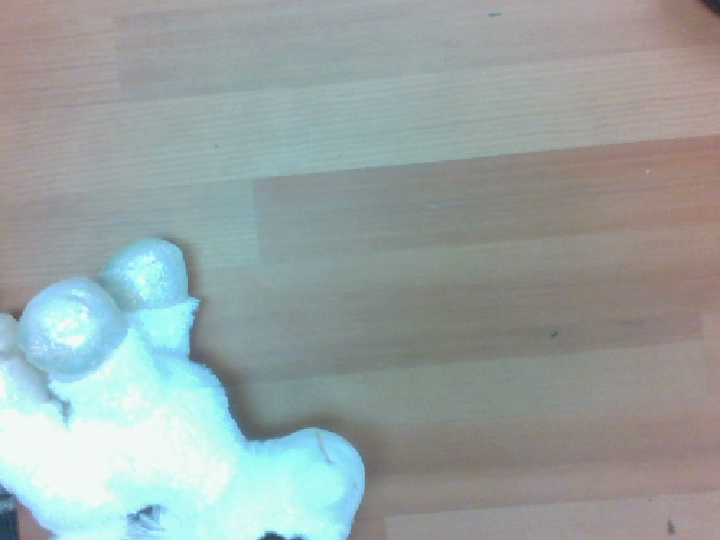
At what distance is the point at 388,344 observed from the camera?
0.467 m

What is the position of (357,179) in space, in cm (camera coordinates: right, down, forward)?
(-0.2, -4.9, 46.8)

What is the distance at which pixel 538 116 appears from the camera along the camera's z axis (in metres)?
0.472

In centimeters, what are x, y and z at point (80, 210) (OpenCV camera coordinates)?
(-15.0, -3.2, 46.5)

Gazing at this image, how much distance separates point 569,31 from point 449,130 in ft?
0.275

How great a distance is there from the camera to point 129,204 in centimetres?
46.5

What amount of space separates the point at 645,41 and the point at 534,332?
0.549 feet

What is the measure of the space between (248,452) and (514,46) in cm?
25.3

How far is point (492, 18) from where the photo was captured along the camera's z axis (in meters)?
0.472

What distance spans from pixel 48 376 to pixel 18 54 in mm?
183

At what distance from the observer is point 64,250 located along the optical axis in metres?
0.465

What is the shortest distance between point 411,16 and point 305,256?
5.59 inches

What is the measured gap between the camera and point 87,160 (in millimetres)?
465

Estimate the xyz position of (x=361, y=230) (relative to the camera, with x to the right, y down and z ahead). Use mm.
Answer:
(1, -21, 468)

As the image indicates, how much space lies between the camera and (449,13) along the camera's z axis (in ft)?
1.548

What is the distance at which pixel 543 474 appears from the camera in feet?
1.535

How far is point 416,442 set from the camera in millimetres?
467

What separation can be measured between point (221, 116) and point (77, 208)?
9.2 cm
